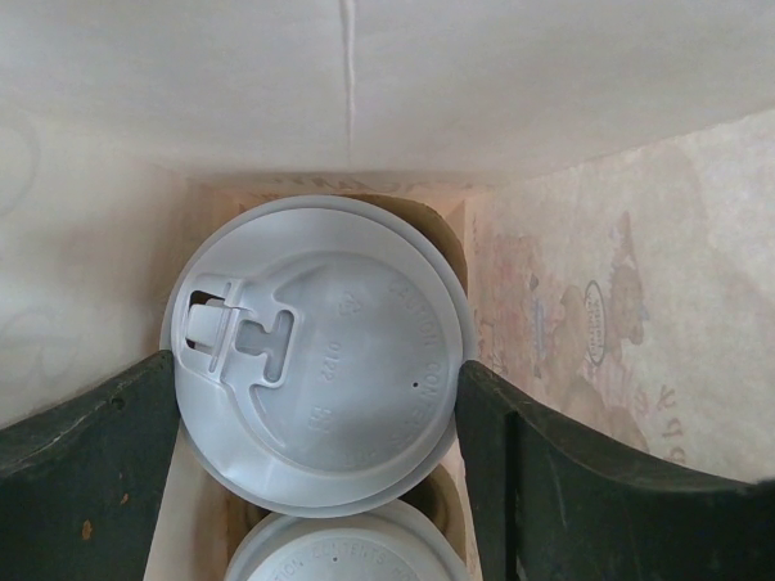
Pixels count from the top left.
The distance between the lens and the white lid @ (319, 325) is 15 centimeters.
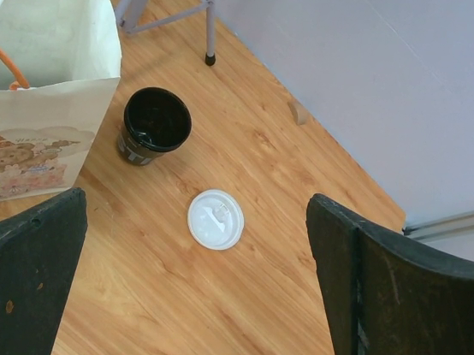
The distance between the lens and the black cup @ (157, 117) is 53 centimeters.
